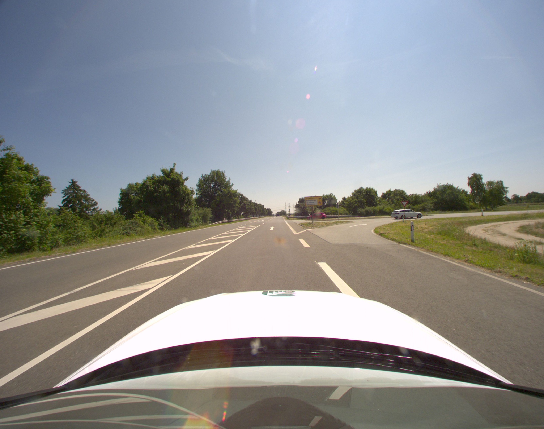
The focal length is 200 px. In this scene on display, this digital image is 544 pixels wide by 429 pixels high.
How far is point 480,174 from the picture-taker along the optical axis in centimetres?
5281

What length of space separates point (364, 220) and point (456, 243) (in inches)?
858

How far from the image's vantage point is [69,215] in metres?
13.8

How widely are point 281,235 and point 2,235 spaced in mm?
14095

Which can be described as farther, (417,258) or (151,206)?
(151,206)

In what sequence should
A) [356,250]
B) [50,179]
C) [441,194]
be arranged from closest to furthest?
[356,250]
[50,179]
[441,194]

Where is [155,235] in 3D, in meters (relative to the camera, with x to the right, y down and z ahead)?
(-10.58, 1.92, 17.87)

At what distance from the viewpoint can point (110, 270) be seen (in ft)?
19.0

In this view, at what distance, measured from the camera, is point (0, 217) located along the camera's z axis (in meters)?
9.61

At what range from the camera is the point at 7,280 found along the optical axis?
519 cm

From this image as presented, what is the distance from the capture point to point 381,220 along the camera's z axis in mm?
30388

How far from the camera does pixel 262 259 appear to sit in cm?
691

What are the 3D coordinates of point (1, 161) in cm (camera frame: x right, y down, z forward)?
(-1502, -279, 1113)

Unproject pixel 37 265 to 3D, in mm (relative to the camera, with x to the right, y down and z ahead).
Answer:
(-8074, 1735, 6901)

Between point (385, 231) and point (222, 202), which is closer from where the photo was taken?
point (385, 231)

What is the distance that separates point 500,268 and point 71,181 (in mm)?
66707

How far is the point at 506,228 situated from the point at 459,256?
1620 centimetres

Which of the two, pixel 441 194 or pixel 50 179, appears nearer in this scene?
pixel 50 179

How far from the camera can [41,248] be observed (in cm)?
1069

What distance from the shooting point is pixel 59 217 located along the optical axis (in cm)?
1350

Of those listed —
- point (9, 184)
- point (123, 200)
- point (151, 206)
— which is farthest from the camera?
point (123, 200)

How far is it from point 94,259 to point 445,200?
80.8m

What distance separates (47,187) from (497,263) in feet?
66.1
